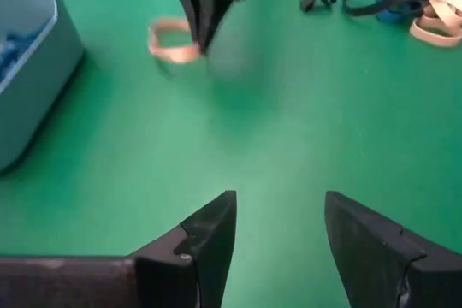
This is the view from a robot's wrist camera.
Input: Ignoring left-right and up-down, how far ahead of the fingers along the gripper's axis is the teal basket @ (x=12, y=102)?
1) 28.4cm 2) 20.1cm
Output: 2)
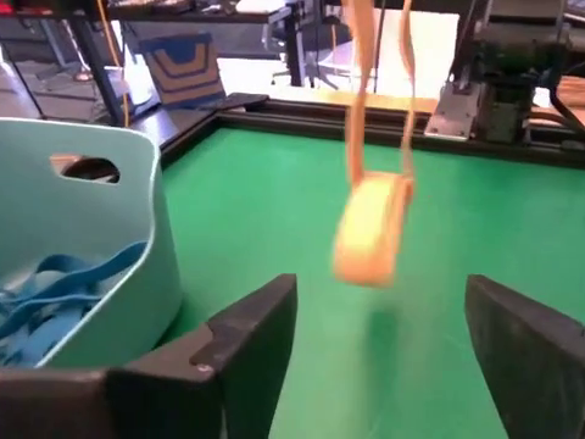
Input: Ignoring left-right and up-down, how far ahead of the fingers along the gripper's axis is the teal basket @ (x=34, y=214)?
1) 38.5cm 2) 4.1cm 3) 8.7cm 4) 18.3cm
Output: 4)
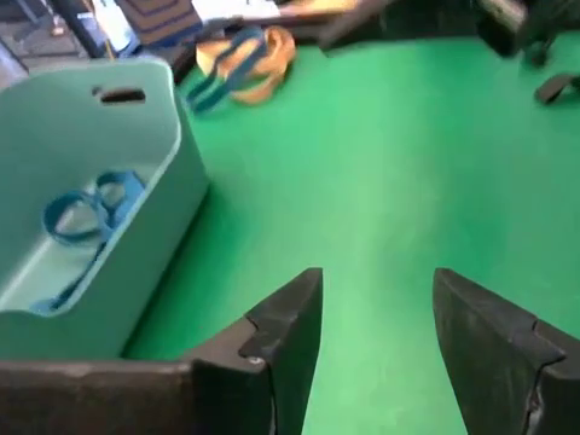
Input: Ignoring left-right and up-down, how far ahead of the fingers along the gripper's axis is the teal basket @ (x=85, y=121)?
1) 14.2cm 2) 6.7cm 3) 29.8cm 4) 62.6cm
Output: 3)
